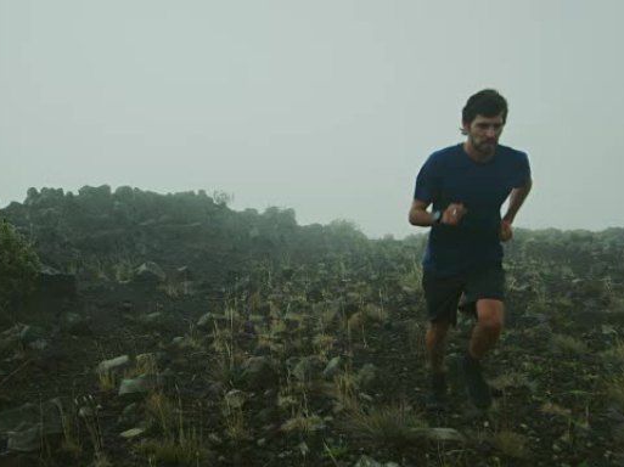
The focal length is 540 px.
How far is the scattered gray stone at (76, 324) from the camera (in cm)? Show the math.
Edges: (63, 324), (91, 324)
Physical size ≈ 34.7 cm
Apparent size = 91 - 63 = 28 px
Depth = focal length × physical size / apparent size = 540 × 34.7 / 28 = 669.2 cm
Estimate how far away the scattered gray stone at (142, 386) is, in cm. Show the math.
Edges: (118, 389), (161, 381)
Physical size ≈ 38.2 cm
Apparent size = √((161 - 118)² + (389 - 381)²) = 44 px
Depth = focal length × physical size / apparent size = 540 × 38.2 / 44 = 468.8 cm
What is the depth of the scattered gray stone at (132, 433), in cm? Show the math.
Edges: (120, 436), (145, 428)
Physical size ≈ 19.1 cm
Apparent size = √((145 - 120)² + (436 - 428)²) = 26 px
Depth = focal length × physical size / apparent size = 540 × 19.1 / 26 = 396.7 cm
